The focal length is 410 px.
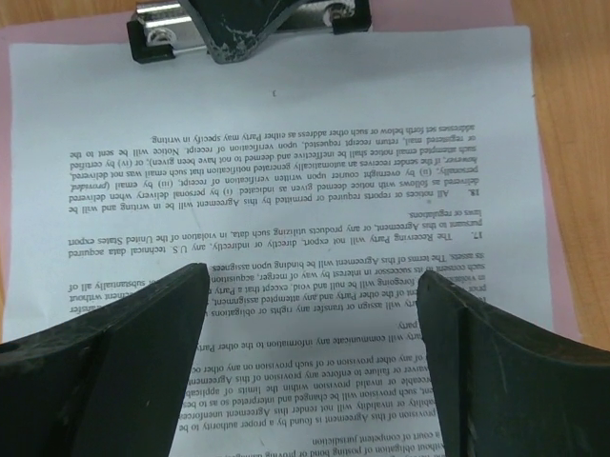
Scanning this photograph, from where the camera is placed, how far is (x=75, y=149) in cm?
17.6

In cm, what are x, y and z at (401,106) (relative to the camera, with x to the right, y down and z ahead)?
(4.1, -5.1, 16.9)

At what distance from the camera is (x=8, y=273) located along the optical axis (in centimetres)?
17.7

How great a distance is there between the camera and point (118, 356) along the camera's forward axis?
90mm

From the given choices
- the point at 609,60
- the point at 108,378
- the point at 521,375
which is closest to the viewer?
the point at 521,375

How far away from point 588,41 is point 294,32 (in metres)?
0.125

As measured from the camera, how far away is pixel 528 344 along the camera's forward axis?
0.075 metres

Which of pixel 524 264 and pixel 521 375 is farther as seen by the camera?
pixel 524 264

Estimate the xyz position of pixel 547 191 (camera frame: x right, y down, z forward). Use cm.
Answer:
(10.2, -1.5, 16.6)

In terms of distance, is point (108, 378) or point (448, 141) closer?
point (108, 378)

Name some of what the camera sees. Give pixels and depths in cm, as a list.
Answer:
- clip (165, 23): 16.8 cm
- printed files (280, 162): 17.1 cm

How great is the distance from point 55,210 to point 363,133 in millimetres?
133

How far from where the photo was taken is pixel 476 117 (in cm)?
16.8

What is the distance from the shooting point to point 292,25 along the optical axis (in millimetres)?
168

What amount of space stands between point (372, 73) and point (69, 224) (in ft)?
0.466

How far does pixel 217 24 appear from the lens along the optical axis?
0.146m

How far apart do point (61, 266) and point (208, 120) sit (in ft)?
0.284

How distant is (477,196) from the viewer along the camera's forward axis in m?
0.167
